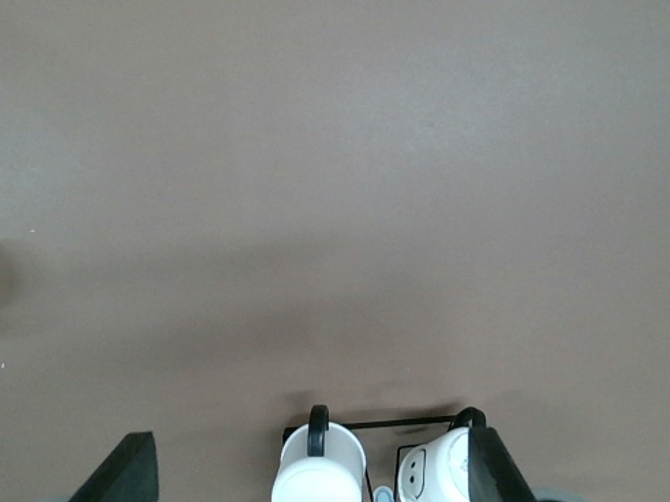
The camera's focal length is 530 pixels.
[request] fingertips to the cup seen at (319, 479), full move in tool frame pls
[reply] Left by 0.5 inches, down by 7.7 inches, forward by 12.1 inches
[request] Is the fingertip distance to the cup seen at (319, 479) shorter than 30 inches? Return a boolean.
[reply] True
